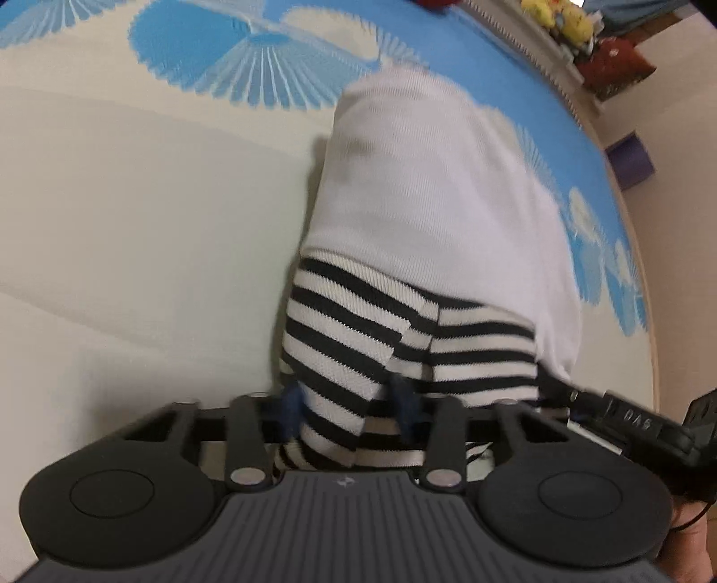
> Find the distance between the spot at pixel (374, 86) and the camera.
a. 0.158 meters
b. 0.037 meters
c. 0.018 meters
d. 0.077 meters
a. 0.158 meters
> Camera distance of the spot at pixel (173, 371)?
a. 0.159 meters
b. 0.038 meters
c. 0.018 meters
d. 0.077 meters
a. 0.159 meters
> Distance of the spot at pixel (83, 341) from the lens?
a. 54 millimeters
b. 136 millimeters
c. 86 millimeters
b. 136 millimeters
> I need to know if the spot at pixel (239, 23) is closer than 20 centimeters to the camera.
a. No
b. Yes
a. No
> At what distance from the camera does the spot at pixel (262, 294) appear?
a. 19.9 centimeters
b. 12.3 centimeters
a. 19.9 centimeters
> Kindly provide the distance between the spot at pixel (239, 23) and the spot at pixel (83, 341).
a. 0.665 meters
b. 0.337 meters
b. 0.337 meters
